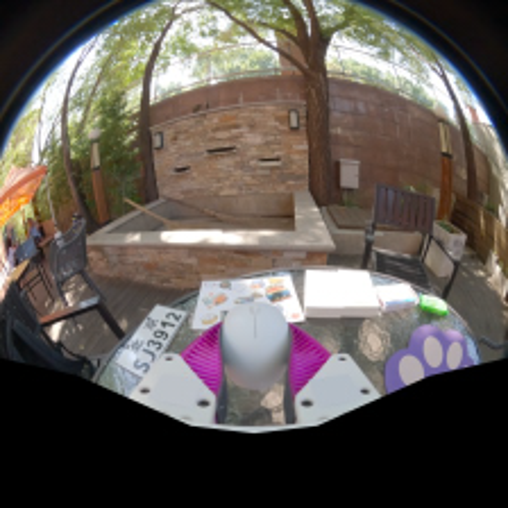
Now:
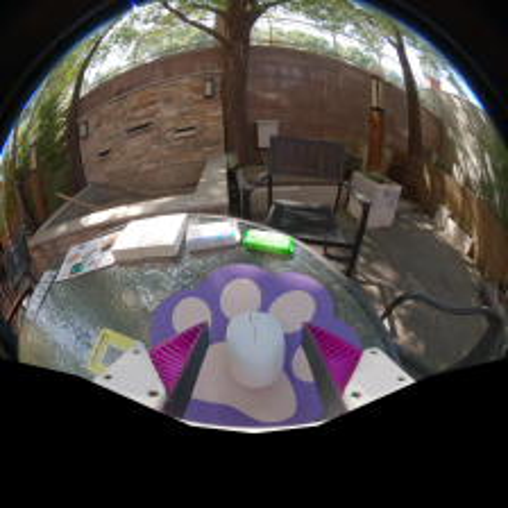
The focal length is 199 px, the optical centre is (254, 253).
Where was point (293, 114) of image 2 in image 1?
[372, 154]
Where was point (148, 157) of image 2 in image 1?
[230, 182]
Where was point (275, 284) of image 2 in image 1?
[447, 341]
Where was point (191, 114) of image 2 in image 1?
[277, 144]
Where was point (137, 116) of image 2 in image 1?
[219, 138]
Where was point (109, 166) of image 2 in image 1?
[186, 184]
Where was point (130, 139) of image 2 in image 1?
[211, 160]
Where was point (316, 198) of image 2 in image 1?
[396, 244]
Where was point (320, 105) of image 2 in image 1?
[395, 146]
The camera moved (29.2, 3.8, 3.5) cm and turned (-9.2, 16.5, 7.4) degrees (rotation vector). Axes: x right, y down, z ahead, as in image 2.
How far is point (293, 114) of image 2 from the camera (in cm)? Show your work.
Same point in image 1: (372, 154)
Lens distortion: too large to triangulate
Depth by eye ~ 260.9 cm
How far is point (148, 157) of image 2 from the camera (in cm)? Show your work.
Same point in image 1: (230, 182)
Lens distortion: too large to triangulate
Depth by eye ~ 246.9 cm
